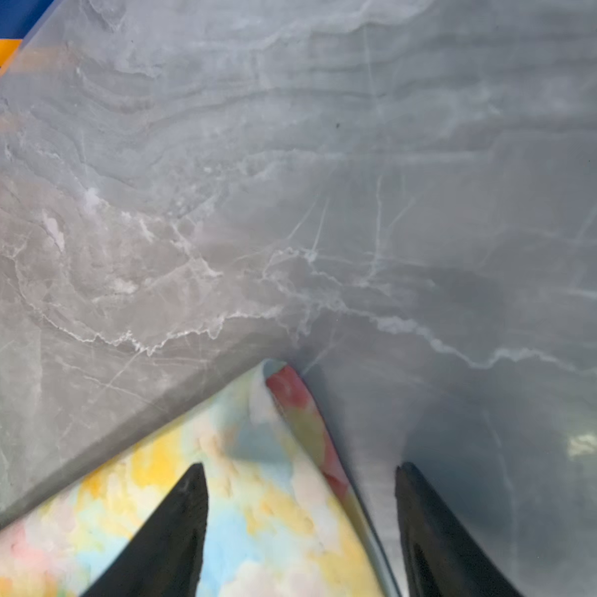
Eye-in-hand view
Determine the left-right offset of the cloth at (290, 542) from the fingertips. Don't use digits.
two millimetres to the left
quick one: wrist camera frame, up or down for the fingers to point at the cloth
down
